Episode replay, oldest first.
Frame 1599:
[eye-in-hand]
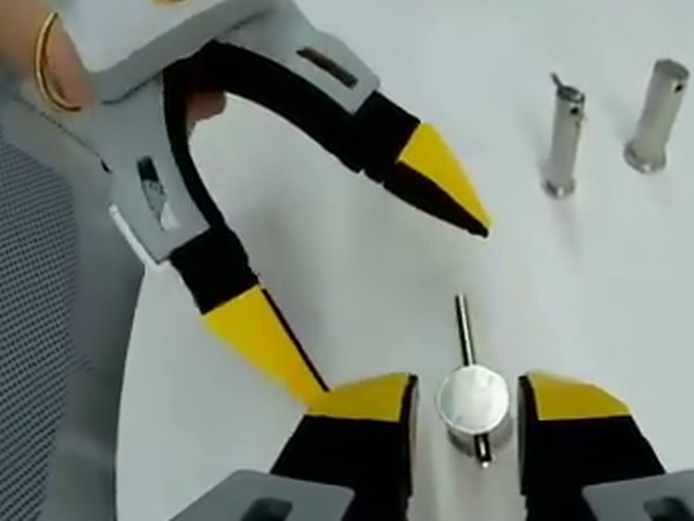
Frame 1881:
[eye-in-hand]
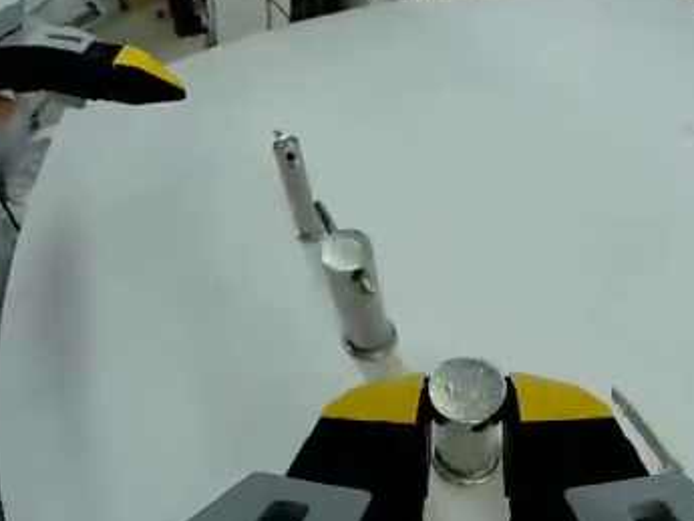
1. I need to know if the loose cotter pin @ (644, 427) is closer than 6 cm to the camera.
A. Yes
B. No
B
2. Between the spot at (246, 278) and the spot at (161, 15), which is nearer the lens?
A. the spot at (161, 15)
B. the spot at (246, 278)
B
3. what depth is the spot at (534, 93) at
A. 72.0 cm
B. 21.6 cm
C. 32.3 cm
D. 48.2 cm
C
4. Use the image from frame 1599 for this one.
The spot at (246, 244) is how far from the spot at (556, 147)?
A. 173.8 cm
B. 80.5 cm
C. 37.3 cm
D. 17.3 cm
D
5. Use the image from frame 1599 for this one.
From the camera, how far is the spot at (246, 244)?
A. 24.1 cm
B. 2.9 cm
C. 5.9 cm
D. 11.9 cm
A
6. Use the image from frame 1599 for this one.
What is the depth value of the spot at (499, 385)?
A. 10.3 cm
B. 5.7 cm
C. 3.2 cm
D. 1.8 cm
A
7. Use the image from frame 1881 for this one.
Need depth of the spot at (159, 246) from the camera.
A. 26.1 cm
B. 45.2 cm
A
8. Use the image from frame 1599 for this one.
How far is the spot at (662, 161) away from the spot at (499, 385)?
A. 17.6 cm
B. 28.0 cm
A
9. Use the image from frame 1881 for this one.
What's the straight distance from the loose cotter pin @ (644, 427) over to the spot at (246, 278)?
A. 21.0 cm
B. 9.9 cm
A
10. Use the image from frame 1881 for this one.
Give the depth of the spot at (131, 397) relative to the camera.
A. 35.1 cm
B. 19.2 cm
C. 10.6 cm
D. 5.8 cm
B
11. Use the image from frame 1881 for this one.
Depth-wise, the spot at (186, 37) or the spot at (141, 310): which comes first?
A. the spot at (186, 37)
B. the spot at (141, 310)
B
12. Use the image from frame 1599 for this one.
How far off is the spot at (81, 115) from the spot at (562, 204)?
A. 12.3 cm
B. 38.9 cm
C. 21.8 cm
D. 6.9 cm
C
